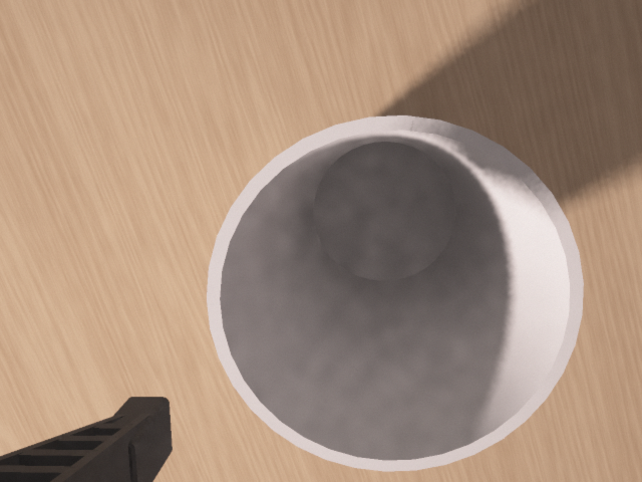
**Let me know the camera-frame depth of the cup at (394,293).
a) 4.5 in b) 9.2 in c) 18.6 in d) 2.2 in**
b) 9.2 in

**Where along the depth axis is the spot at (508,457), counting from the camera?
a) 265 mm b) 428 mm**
a) 265 mm

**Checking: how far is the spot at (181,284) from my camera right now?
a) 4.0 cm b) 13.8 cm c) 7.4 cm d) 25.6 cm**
d) 25.6 cm

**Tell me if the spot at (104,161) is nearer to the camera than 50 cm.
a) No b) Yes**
b) Yes

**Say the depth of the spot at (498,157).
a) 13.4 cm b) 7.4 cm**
a) 13.4 cm

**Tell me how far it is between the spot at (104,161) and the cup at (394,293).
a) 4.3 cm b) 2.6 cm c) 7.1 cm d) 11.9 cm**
d) 11.9 cm

